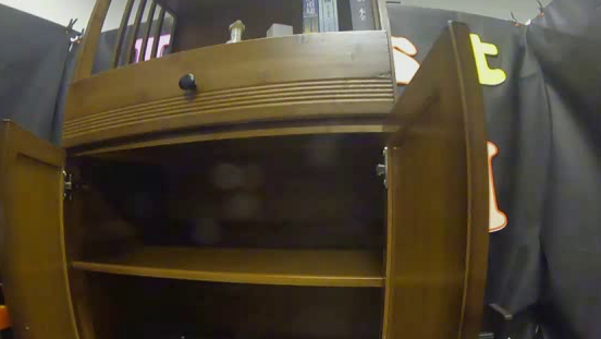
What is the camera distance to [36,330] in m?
0.35

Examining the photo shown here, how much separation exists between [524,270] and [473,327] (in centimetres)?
109.5

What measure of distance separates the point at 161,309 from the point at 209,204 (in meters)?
0.35

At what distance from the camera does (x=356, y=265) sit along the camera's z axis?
0.52 meters

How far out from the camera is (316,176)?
824 mm

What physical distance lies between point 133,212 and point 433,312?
0.70 m

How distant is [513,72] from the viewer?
113.7 cm

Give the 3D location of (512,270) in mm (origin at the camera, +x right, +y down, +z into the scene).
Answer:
(720, 353, 974)

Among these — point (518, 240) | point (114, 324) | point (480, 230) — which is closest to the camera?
point (480, 230)

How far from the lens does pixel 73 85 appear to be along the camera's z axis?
1.676 ft

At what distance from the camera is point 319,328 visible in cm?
79.3

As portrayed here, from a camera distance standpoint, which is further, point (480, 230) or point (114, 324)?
point (114, 324)

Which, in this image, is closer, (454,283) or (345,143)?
(454,283)

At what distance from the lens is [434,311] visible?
7.48 inches

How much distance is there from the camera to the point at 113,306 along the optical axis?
607 mm

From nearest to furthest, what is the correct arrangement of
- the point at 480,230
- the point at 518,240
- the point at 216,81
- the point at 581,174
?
the point at 480,230 → the point at 216,81 → the point at 581,174 → the point at 518,240

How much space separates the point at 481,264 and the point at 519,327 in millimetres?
1162

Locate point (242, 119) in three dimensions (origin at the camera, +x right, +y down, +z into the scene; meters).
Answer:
(-0.075, -0.076, 0.451)

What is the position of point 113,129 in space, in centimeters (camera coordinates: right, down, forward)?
(-28.3, -8.2, 48.0)

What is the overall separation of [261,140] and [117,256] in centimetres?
38.9

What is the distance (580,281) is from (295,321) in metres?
0.82

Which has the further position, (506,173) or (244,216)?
(506,173)

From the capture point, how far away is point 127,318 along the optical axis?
2.129ft
